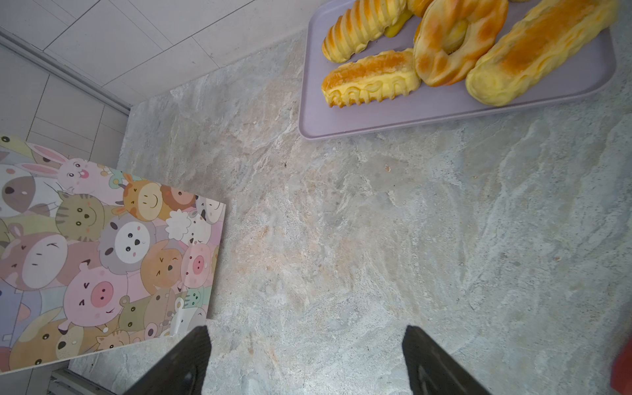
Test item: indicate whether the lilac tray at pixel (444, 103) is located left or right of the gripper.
Relative to the end effector, the lilac tray at pixel (444, 103) falls on the right.
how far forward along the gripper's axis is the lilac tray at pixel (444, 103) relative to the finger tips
Moving straight along its axis, the tool tip reaches the level of the lilac tray at pixel (444, 103) after 27.7 cm.
